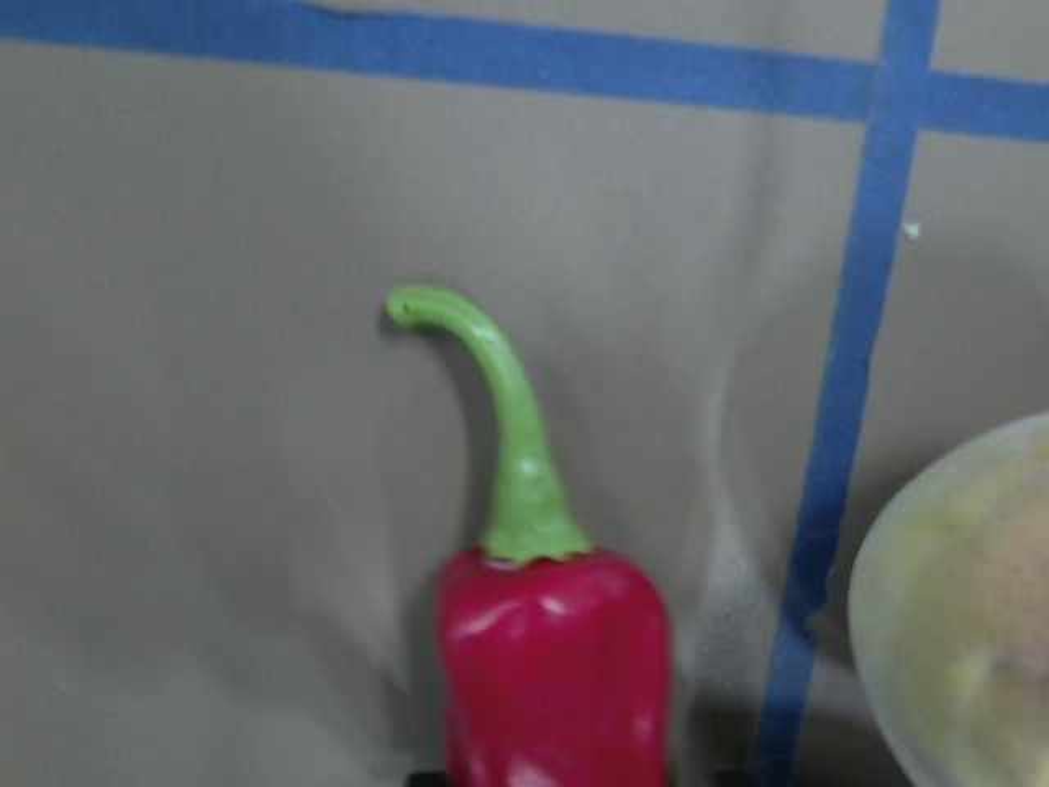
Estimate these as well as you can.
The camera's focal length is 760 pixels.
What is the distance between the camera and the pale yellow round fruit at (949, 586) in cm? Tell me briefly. Estimated at 11.2 cm.
